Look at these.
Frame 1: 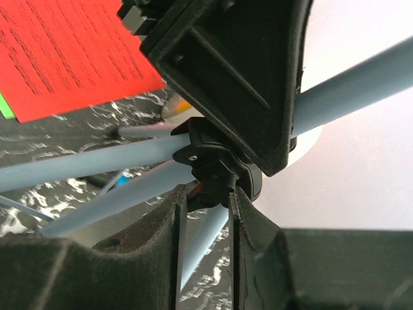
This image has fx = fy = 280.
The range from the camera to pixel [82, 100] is 425 millimetres.
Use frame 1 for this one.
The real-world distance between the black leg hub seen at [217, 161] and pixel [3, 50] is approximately 368 millimetres.
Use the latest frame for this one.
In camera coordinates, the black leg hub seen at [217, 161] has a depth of 143 millimetres.
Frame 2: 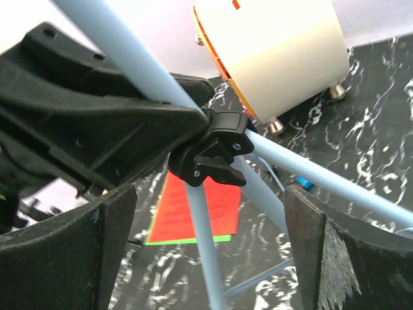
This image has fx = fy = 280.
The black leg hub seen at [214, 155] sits 174 millimetres from the camera.
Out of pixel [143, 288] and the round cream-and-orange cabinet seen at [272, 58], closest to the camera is the round cream-and-orange cabinet seen at [272, 58].
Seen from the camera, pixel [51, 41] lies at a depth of 177 millimetres.
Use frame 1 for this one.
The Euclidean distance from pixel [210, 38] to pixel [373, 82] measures 69 millimetres.
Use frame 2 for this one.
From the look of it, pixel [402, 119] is 401 millimetres from the camera.
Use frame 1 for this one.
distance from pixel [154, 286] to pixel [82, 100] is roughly 406 millimetres
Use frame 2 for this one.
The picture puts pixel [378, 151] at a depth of 395 millimetres.
